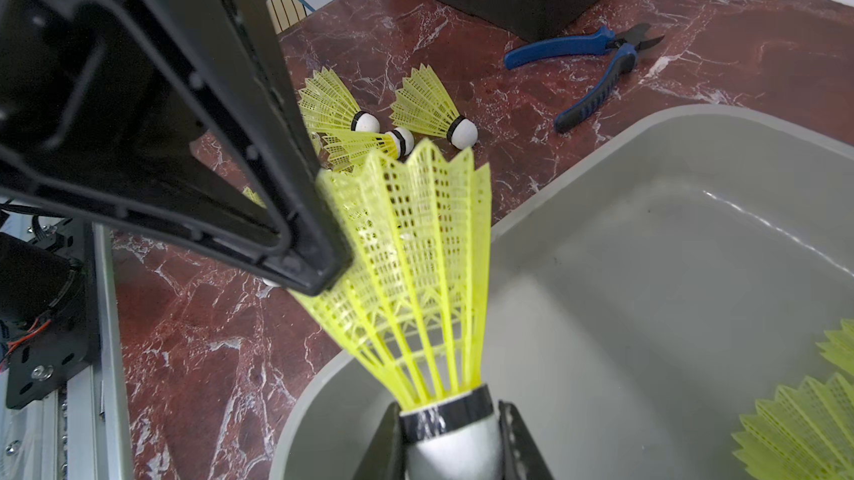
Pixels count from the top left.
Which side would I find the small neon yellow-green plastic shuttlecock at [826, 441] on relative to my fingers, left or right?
Right.
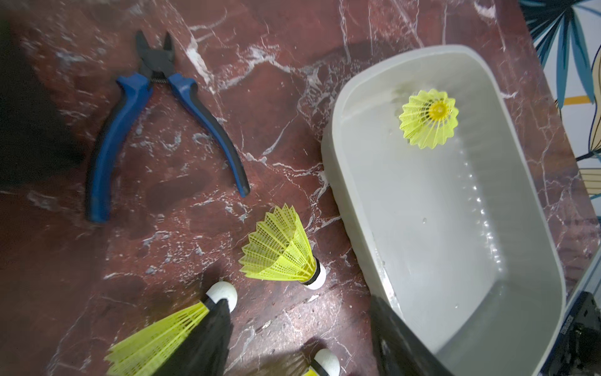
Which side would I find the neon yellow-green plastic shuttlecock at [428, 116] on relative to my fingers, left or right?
Right.
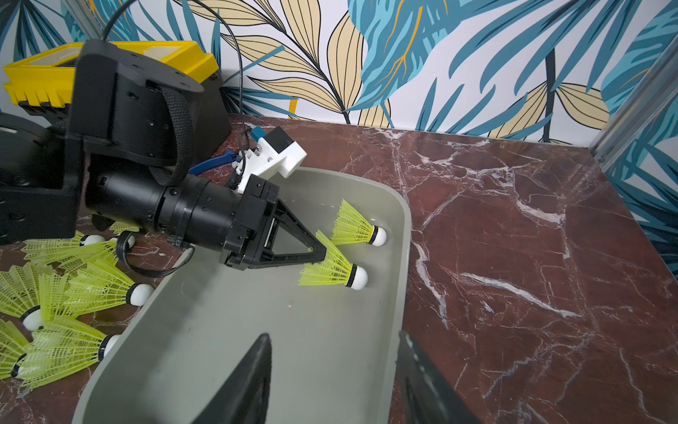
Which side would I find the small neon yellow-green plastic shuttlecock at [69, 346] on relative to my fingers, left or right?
Left.
